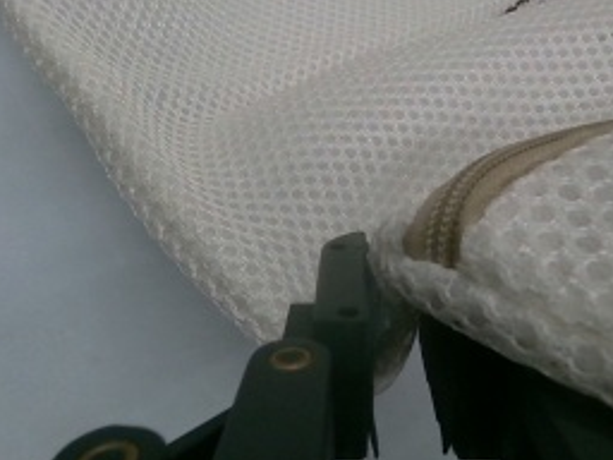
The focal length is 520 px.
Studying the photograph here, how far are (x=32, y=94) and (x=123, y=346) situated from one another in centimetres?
8.8

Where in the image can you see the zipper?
[508, 173]

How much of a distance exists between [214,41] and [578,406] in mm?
161

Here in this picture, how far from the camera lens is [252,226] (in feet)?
0.418

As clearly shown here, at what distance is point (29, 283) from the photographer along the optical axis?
0.478ft

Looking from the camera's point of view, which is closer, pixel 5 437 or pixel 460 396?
pixel 460 396

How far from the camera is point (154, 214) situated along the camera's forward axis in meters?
0.124

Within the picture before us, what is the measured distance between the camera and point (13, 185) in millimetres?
157

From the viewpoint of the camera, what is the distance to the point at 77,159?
0.164 metres

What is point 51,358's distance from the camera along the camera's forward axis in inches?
5.45

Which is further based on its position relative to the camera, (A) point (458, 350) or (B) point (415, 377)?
(B) point (415, 377)

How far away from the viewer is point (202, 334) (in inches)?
5.76

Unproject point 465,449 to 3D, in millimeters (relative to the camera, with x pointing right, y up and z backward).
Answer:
(25, -34, -78)

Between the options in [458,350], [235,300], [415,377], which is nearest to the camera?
[458,350]

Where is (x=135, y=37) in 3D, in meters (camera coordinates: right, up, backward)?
(-0.055, 0.062, -0.174)

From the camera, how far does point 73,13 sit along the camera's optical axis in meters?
0.169

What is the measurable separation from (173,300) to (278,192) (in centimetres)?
4.6

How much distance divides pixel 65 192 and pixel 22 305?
1.37 inches
